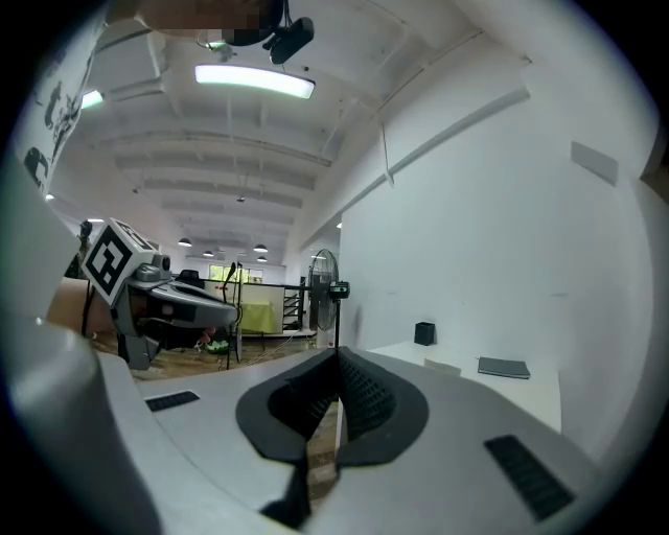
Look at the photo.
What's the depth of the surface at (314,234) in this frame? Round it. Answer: 3.4 metres.
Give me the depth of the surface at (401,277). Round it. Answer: 1.2 metres.
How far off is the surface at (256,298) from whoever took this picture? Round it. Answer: 2.6 metres.
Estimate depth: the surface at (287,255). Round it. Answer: 5.0 metres.
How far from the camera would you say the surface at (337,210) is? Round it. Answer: 2.4 metres.
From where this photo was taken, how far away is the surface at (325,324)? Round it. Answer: 1.7 metres.
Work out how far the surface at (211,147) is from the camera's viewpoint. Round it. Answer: 2.3 metres.
